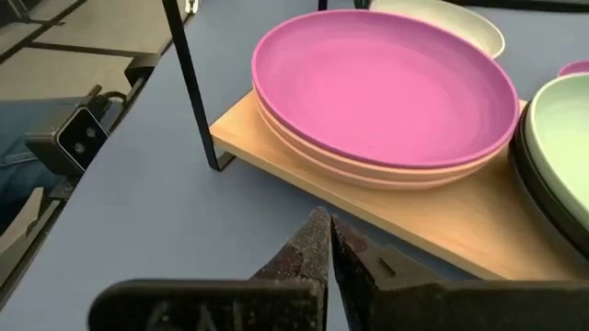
[request] Estimate how far from the lens the spot at pixel (130,208) is. In m, please. Format: JSON
[reply] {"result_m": 0.237}
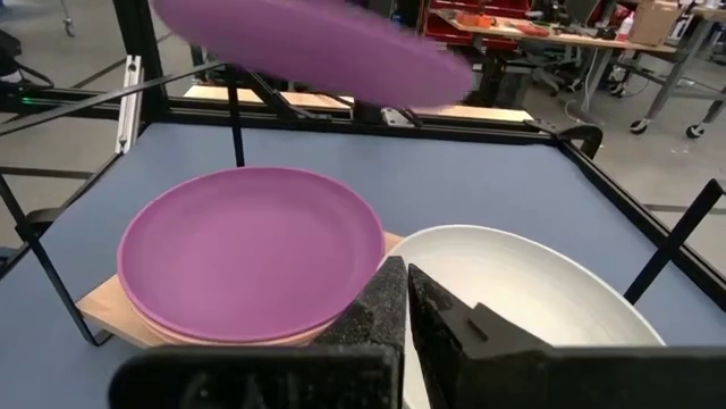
[request] Estimate how far from the lens the spot at pixel (103,111) is. In m, please. Format: JSON
[reply] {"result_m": 0.601}
